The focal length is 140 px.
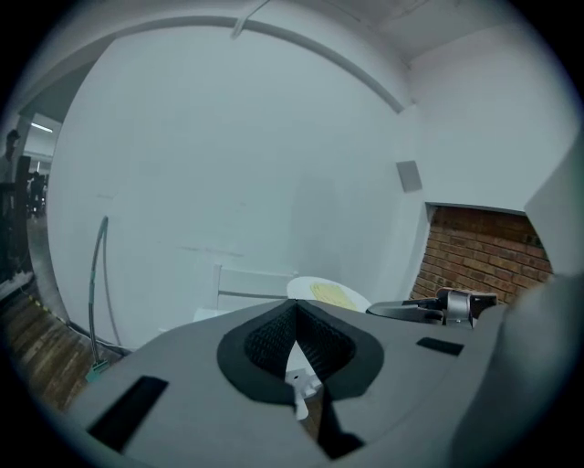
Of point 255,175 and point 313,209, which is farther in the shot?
point 313,209

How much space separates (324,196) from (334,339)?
597 millimetres

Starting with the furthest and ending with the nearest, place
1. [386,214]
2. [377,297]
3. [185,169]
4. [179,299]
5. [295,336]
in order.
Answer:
[377,297]
[386,214]
[179,299]
[185,169]
[295,336]

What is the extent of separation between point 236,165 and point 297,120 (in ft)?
1.09

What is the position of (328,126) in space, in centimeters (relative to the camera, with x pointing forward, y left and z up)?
(55.2, -16.8, 50.6)

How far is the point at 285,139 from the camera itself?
50.1 cm

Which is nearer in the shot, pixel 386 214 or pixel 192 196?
pixel 192 196

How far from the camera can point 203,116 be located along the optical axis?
37.6 cm

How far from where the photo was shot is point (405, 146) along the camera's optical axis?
2.297 feet

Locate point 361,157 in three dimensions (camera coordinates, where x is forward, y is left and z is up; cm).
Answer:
(64.4, -36.6, 40.4)

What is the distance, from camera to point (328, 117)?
0.54 metres

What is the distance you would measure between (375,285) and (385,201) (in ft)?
1.90

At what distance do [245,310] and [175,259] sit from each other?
558 mm

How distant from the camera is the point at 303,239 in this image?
1.983 feet

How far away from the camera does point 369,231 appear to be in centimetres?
74.2

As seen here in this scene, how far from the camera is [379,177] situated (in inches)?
27.96

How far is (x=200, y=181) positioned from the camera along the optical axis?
1.407 feet
